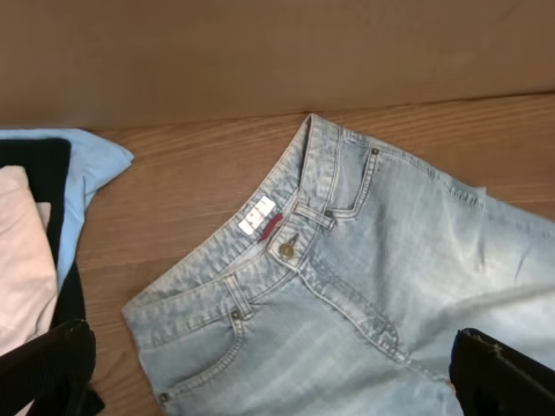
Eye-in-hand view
**I want the one farther from the camera, point (39, 351) or point (205, 306).
[A] point (39, 351) [B] point (205, 306)**
B

**How far is point (183, 191) located from point (39, 351)?
[A] 38.4 cm [B] 24.3 cm**
A

**Is it the case that point (553, 65) is closer to the camera than point (4, 217)?
[A] No [B] Yes**
A

